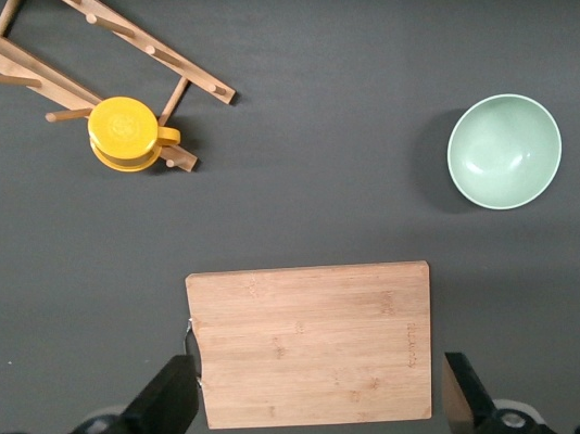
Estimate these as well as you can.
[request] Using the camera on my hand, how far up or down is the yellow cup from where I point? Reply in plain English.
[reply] Offset is 0.125 m up.
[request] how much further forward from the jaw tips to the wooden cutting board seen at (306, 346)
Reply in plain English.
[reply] The wooden cutting board: 0.413 m.
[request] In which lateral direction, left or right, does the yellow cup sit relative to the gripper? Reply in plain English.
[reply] Hmm, left.
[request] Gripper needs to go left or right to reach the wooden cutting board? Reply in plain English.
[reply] Going by the photo, left.
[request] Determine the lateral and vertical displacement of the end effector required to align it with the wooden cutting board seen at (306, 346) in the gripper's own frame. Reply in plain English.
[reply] Go 0.047 m left and 0.150 m down.
